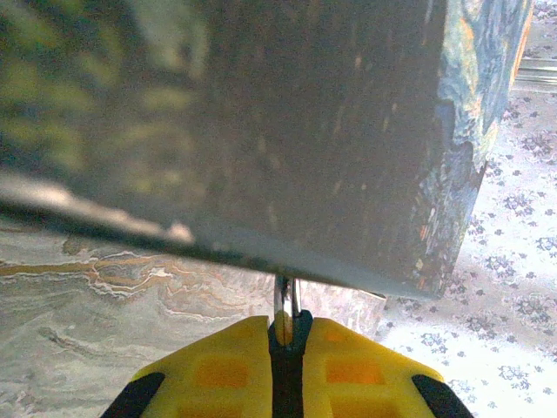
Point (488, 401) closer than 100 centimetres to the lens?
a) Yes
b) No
a
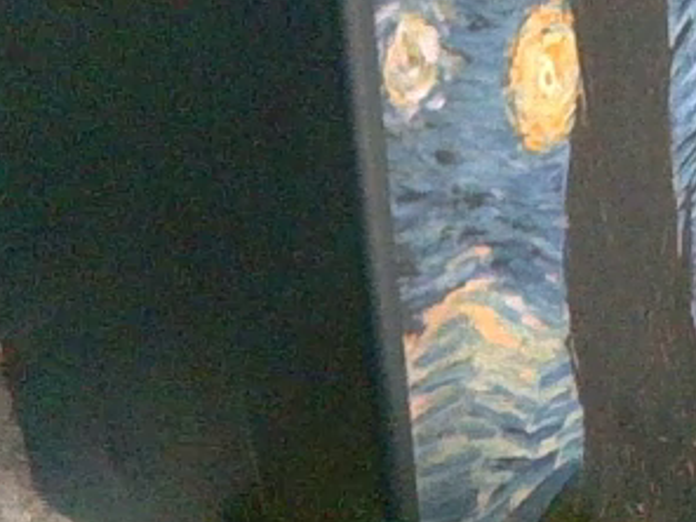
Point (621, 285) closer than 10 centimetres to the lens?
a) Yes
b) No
a
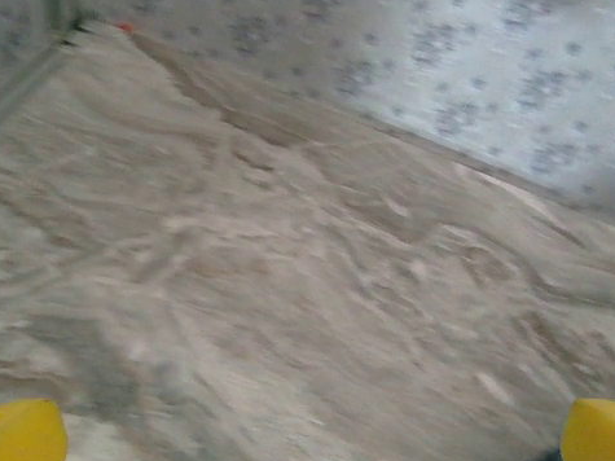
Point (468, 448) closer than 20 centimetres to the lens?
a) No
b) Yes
a
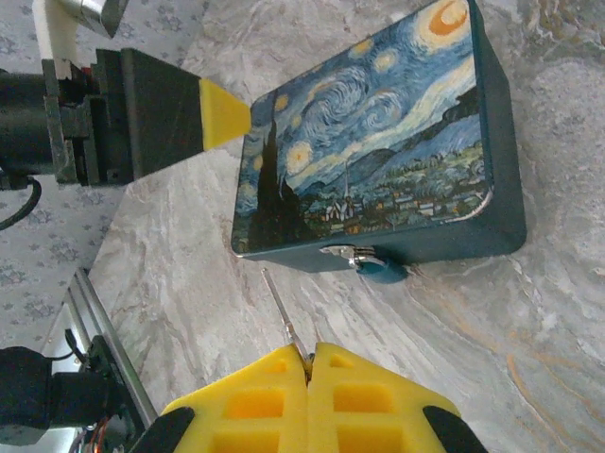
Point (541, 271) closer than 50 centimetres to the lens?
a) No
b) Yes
b
